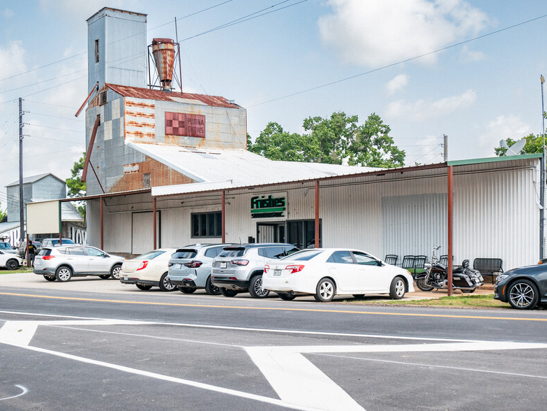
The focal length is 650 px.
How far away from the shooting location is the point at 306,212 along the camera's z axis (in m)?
28.4

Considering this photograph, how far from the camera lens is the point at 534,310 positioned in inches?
580

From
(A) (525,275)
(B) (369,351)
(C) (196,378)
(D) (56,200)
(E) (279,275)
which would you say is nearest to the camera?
(C) (196,378)

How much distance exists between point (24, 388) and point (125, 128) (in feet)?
139

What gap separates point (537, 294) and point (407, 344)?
19.8ft

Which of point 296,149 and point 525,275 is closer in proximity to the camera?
point 525,275

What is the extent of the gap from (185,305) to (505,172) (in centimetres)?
1113

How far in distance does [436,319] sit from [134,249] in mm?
30305

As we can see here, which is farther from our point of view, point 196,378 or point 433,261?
point 433,261

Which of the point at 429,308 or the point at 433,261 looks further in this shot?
the point at 433,261

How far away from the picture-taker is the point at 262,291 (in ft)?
63.0

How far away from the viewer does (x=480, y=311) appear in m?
14.7

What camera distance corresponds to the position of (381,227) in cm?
2494

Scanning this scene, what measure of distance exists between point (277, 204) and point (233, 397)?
23.5 metres

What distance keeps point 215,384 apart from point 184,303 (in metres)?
10.2

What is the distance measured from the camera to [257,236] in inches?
1234

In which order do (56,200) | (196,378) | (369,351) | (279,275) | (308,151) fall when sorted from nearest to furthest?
(196,378), (369,351), (279,275), (56,200), (308,151)

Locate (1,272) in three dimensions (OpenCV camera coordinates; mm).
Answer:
(-16066, 3929, 37914)

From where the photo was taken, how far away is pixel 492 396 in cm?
655

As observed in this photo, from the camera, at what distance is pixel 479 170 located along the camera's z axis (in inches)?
845

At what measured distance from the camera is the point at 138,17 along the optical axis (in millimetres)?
58739

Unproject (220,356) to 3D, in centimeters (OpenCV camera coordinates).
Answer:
(-73, 209, 895)

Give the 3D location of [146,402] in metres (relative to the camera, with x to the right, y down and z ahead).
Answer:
(-1.27, 1.97, 6.44)
